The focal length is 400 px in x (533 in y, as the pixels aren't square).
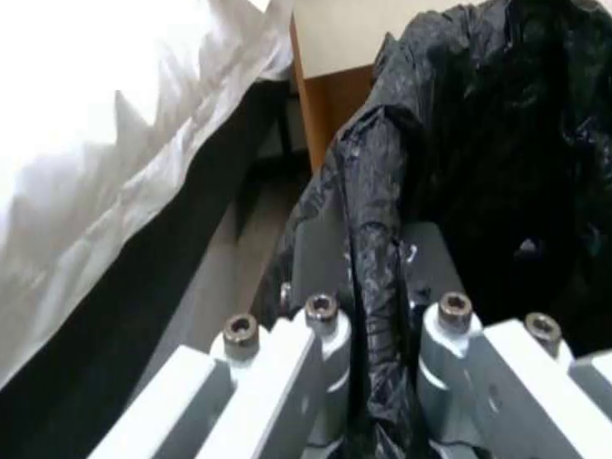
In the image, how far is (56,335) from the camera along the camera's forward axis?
27.6 cm

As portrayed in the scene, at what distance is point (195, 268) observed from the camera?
0.490m

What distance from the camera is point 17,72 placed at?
232 mm

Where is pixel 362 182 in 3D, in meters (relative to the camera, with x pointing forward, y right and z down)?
(0.118, 0.017, -0.011)

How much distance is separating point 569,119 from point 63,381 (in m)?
0.321

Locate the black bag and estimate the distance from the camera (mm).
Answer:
[524, 149], 167 mm

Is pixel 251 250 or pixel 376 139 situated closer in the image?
pixel 376 139

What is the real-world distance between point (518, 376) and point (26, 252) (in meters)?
0.243

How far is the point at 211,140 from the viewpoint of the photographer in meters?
0.561

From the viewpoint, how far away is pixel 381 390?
9.5 centimetres

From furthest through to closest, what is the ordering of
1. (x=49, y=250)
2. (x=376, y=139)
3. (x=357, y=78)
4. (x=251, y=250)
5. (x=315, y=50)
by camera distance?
(x=251, y=250)
(x=357, y=78)
(x=315, y=50)
(x=49, y=250)
(x=376, y=139)

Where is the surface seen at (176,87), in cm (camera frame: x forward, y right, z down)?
(39.9, -12.7, -10.5)

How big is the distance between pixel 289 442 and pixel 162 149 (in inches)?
13.35

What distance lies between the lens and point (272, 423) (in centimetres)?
6.9

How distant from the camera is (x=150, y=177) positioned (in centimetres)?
35.9

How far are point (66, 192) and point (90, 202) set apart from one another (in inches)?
1.06

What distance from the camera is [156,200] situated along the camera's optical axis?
0.368m

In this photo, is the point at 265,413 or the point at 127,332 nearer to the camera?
the point at 265,413
